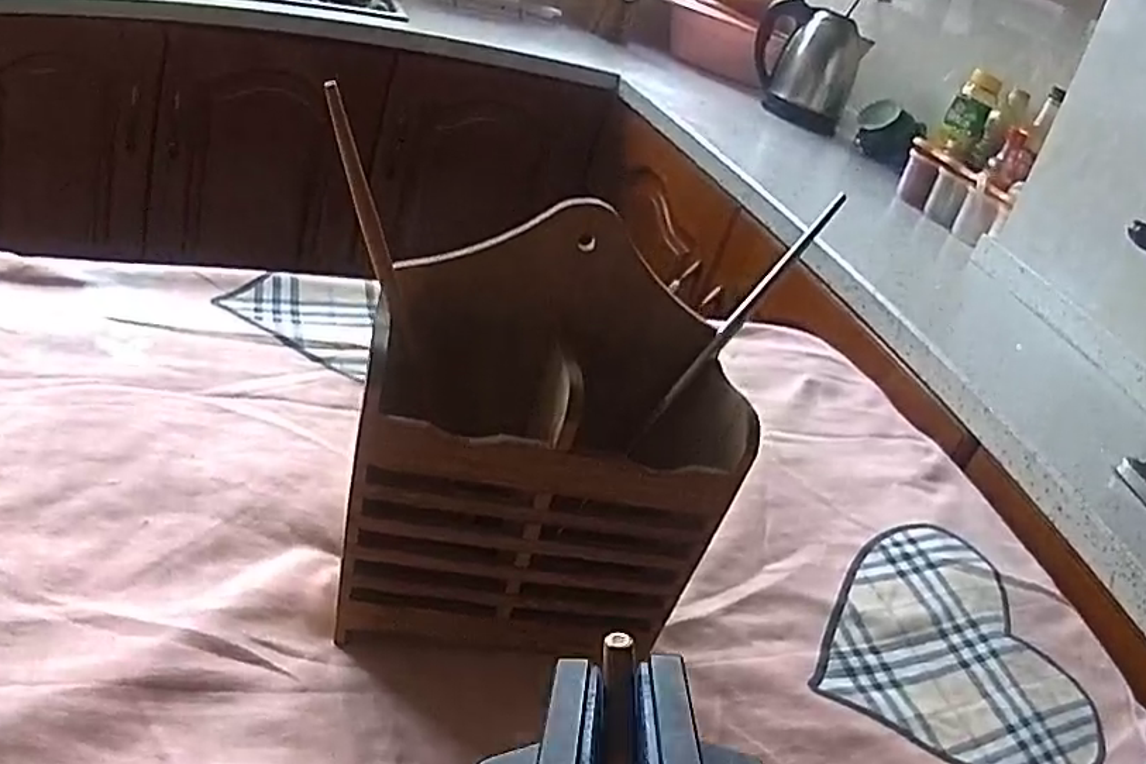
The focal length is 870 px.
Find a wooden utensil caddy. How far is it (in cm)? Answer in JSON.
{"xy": [512, 518], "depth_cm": 32.7}
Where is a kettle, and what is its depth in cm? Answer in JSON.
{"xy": [818, 59], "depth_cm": 141.6}
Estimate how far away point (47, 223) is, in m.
1.144
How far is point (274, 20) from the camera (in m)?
1.085
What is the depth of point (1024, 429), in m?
0.646
